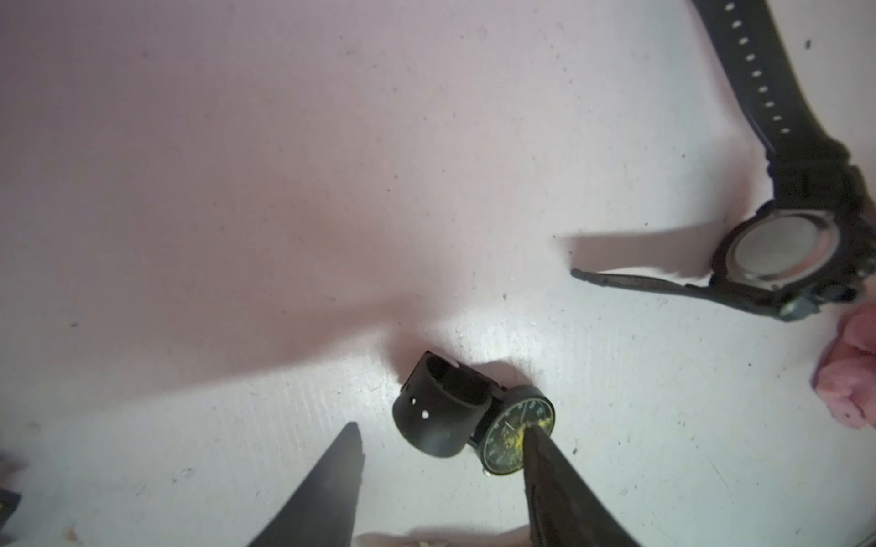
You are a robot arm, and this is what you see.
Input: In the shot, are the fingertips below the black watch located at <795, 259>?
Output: yes
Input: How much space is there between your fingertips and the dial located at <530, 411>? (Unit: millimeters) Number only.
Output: 55
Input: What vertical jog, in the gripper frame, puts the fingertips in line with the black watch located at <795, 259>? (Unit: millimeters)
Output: up by 34
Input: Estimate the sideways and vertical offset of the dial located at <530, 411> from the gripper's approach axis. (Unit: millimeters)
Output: right by 40, down by 24
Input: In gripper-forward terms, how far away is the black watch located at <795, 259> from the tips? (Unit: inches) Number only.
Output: 2.1
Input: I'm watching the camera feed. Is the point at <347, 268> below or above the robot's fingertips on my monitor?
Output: above
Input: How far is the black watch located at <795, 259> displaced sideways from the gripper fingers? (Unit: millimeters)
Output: right by 148
